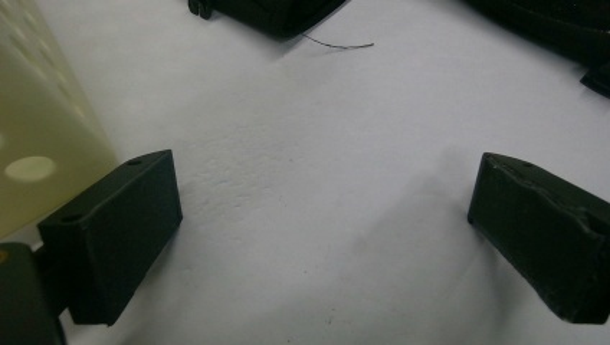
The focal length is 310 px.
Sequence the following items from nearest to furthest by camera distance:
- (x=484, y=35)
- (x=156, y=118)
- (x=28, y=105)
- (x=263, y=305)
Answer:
(x=28, y=105) → (x=263, y=305) → (x=156, y=118) → (x=484, y=35)

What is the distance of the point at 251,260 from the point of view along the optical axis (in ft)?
0.30

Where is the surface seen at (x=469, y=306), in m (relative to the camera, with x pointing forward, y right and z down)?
(0.088, 0.047, 0.038)

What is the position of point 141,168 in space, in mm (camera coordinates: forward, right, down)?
(74, -39, -1)

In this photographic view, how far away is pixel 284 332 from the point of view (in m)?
0.09

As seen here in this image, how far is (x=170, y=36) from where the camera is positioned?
0.421 ft

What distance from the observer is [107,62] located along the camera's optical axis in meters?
0.12

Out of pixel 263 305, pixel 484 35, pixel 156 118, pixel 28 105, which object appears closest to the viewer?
pixel 28 105

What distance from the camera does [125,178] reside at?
7.0 centimetres

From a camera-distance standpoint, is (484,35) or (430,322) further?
(484,35)

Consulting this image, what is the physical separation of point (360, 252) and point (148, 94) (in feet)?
0.31

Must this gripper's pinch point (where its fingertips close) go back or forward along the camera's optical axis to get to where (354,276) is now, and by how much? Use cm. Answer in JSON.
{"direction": "back", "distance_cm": 2.1}

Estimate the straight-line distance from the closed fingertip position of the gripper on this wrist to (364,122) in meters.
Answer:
0.02

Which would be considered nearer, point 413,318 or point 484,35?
point 413,318

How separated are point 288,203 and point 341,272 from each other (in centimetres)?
2.7

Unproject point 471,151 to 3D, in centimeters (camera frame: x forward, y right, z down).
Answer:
(11.0, 5.8, -0.7)

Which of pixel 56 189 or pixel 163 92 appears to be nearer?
pixel 56 189

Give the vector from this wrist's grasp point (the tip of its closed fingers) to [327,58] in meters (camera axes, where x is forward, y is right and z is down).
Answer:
(0.014, -0.001, -0.048)

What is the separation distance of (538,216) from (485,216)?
0.059 feet

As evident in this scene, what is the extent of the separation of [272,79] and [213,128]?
30mm

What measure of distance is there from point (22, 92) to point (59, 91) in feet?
0.05

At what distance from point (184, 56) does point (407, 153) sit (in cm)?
9.4

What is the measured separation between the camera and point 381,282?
0.09 meters

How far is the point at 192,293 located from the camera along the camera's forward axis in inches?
3.49

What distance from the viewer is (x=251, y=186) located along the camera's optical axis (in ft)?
0.34

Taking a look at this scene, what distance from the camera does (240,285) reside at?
0.294 feet

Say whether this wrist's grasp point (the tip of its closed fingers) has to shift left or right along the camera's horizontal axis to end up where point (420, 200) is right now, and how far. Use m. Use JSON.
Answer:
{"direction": "right", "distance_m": 0.028}
